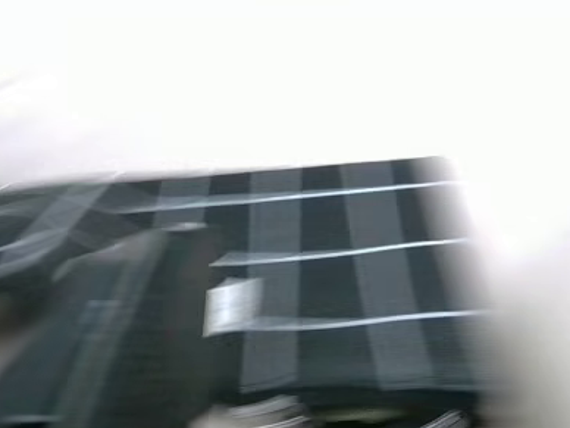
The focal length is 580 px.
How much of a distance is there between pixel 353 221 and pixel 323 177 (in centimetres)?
3.1

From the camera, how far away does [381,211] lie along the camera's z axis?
207mm

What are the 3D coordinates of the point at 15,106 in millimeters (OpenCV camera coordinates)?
(-141, -57, 316)

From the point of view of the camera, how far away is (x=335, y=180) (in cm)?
22.5

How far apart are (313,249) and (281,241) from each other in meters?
0.011

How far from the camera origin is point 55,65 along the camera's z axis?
339mm

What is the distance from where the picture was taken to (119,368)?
0.063 meters

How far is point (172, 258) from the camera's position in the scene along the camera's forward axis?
0.264 ft

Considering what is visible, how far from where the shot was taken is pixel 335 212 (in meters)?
0.207

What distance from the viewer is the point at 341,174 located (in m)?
0.229

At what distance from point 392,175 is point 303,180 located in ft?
0.116

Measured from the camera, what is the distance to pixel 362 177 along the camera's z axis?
22.6 centimetres

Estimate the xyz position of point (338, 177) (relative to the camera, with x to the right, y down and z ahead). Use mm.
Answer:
(21, -14, 226)

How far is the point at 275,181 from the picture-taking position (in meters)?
0.227

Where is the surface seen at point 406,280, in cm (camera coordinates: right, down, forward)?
(3.8, 2.1, 18.1)
